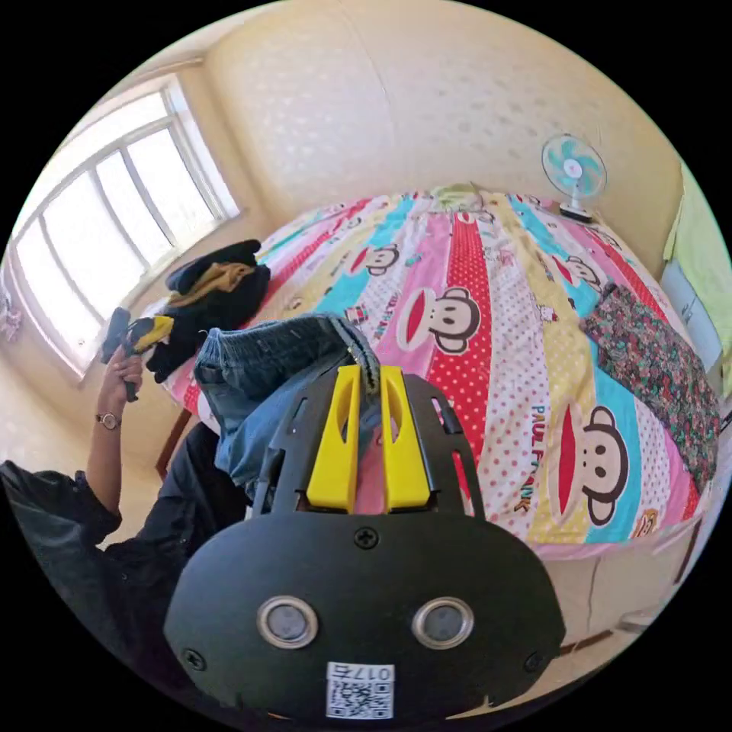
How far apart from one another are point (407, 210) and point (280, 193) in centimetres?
121.0

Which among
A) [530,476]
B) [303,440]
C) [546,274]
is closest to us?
[303,440]

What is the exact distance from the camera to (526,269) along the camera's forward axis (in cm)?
41.3

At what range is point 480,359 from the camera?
325 millimetres

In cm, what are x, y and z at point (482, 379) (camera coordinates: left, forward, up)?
(-18.4, 30.3, -0.9)

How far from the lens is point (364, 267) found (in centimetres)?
60.0

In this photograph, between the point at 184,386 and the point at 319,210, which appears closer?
the point at 184,386

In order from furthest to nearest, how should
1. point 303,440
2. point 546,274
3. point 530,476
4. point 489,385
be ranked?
1. point 546,274
2. point 489,385
3. point 530,476
4. point 303,440

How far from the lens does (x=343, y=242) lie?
0.76 metres

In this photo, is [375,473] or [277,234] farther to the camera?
[277,234]

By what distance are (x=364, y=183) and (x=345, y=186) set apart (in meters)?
0.15

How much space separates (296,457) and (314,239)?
3.502 ft

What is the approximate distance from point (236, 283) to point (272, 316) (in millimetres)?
175

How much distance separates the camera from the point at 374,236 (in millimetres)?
724

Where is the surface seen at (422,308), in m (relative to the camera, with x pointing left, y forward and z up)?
(-0.124, 0.430, 0.138)

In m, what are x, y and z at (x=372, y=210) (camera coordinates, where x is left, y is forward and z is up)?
(-0.044, 0.955, 0.876)

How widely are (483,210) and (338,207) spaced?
0.94m

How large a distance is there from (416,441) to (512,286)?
19.81 inches

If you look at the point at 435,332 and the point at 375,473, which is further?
the point at 435,332

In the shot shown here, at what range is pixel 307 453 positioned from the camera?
2.78 inches

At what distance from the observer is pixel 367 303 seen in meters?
0.49

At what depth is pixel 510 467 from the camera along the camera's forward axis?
21.8 centimetres

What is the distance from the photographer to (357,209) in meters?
1.04
